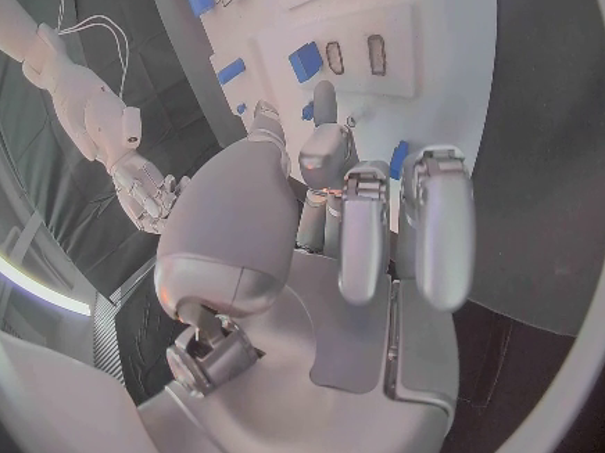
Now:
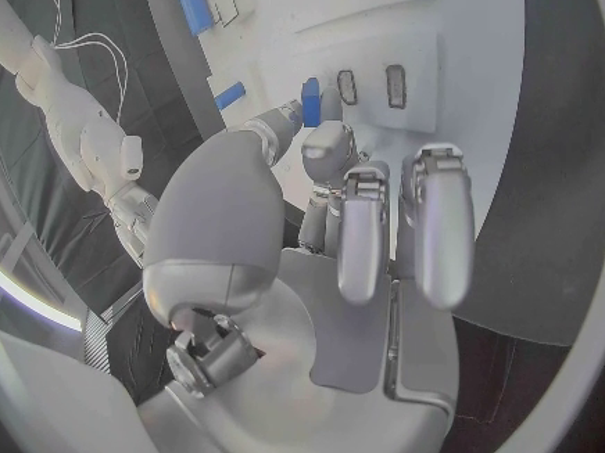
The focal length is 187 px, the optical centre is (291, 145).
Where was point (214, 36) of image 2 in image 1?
[215, 16]
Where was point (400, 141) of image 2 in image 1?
[383, 108]
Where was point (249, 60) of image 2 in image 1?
[248, 37]
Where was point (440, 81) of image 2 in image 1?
[418, 49]
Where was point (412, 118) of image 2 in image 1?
[393, 84]
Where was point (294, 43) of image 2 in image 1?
[288, 19]
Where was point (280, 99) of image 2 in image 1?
[277, 72]
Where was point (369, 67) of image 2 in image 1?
[353, 38]
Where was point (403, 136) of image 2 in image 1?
[385, 102]
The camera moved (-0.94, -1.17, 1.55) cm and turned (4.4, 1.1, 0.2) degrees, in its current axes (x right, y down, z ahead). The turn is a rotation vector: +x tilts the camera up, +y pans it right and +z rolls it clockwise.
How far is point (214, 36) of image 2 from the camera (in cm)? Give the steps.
Match in image 1: (215, 16)
Lens distortion: too large to triangulate
Depth by eye: about 24.5 cm
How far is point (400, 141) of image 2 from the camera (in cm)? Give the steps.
Match in image 1: (383, 108)
Lens distortion: too large to triangulate
Depth by eye: about 12.9 cm
